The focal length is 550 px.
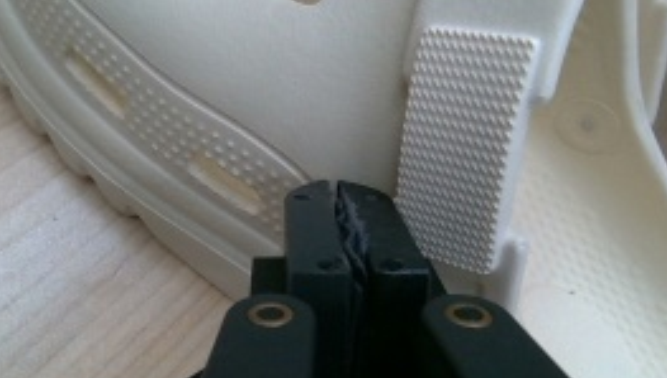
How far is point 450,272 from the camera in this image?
0.100m

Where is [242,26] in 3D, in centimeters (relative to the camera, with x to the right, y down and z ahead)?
(-1.7, -3.1, 10.5)

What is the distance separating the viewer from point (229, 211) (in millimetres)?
119

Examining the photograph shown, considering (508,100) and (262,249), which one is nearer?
(508,100)

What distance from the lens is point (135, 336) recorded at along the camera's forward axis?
133 mm

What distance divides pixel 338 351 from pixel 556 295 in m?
0.102

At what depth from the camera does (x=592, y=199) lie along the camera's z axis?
0.161 m

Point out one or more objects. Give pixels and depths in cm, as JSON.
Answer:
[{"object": "heel strap", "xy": [462, 145], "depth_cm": 9.4}]

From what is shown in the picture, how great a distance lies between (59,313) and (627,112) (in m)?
0.147

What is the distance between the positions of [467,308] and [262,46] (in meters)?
0.060

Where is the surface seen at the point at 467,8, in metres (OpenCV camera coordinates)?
(0.020, -0.027, 0.087)

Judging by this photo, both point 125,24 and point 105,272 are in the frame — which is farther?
point 105,272

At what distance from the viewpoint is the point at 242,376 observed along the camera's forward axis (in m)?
0.061

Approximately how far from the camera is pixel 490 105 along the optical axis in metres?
0.090

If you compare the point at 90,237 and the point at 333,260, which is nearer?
the point at 333,260

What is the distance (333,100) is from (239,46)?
0.068 ft

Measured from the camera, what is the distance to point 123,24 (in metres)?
0.103

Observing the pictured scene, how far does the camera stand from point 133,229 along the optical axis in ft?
0.468
